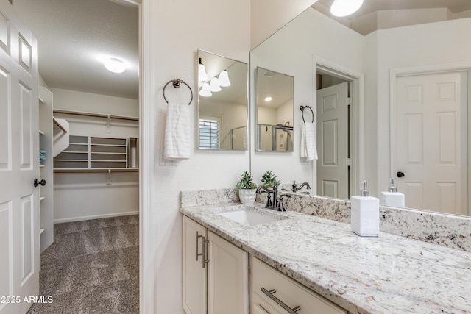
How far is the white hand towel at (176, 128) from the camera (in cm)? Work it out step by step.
Opposite edges: (179, 103), (177, 159)
Actual size ≈ 36.5 cm
Size in the image = sqrt((179 - 177)^2 + (159 - 103)^2) = 56 px
Focal length ≈ 210 px
Distance from the camera = focal length * actual size / size in the image = 210 * 36.5 / 56 = 136.9 cm
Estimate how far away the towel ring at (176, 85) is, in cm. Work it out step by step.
Opposite edges: (162, 92), (192, 92)
Actual size ≈ 21.2 cm
Size in the image = 192 - 162 = 30 px
Distance from the camera = focal length * actual size / size in the image = 210 * 21.2 / 30 = 148.4 cm
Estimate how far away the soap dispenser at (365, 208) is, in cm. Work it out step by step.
Opposite edges: (364, 180), (365, 236)
Actual size ≈ 23.6 cm
Size in the image = sqrt((365 - 364)^2 + (236 - 180)^2) = 56 px
Distance from the camera = focal length * actual size / size in the image = 210 * 23.6 / 56 = 88.5 cm
